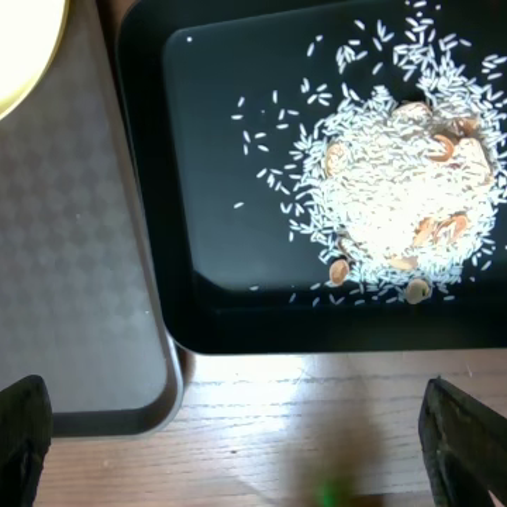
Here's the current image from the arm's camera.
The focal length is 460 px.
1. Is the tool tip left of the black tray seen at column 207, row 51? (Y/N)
N
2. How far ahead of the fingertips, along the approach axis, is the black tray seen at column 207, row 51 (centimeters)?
19.8
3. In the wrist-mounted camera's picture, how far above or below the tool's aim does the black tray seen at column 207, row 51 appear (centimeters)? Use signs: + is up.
6.7
